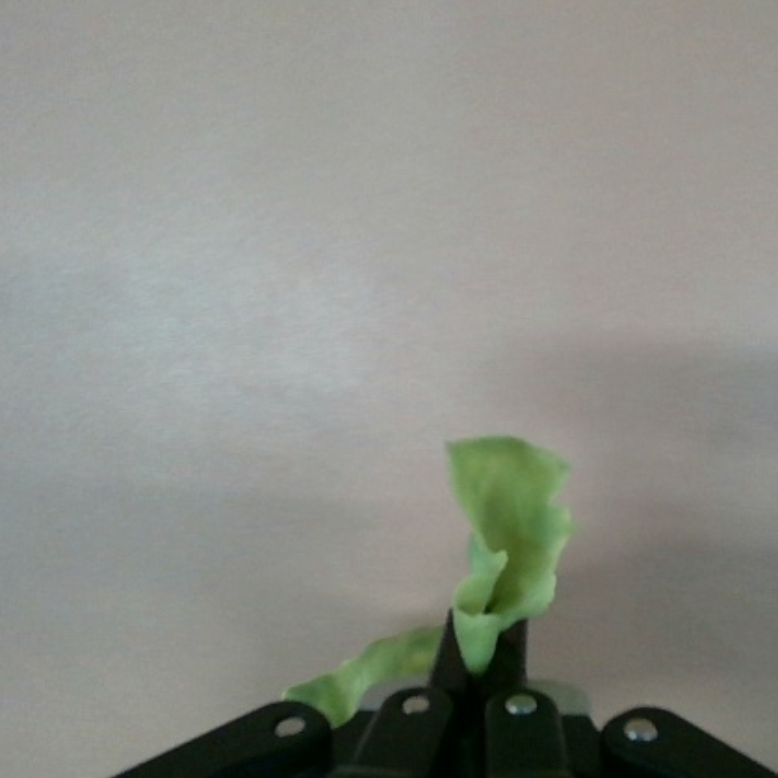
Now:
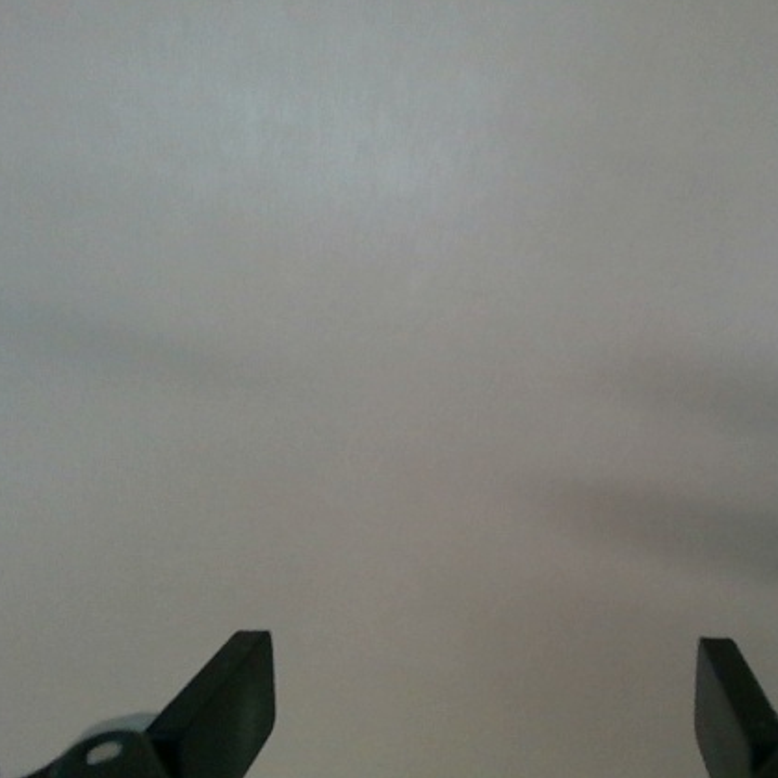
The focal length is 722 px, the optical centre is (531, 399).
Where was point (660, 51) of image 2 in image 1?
[442, 503]
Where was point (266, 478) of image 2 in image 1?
out of view
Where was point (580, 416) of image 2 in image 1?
out of view
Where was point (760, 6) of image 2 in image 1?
[593, 415]
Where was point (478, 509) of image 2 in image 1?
out of view
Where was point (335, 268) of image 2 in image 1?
out of view
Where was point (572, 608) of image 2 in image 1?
out of view
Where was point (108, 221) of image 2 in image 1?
out of view
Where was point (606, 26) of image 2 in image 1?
[348, 477]
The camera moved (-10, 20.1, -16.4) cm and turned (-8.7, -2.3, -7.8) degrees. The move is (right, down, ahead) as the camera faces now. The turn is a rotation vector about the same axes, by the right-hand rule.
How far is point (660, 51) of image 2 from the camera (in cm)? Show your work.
Same point in image 1: (442, 503)
Lens distortion: small
Corrected for the turn = (442, 503) rotated by (8.7, 2.3, 7.8) degrees = (466, 382)
Shift in y = 382 − 51 = 331 px
Pixels from centre = 382 − 399 = -17 px
Depth = (focal length × move down − pixels from centre × move ahead) / shift = (722 × 20.1 − (-17) × (-16.4)) / 331 = (14512.2 − 278.8) / 331 = 14233.4 / 331 = 43.0 cm
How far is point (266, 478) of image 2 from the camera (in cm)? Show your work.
Same point in image 1: out of view, so can't triangulate
Estimated depth ≈ 49.4 cm
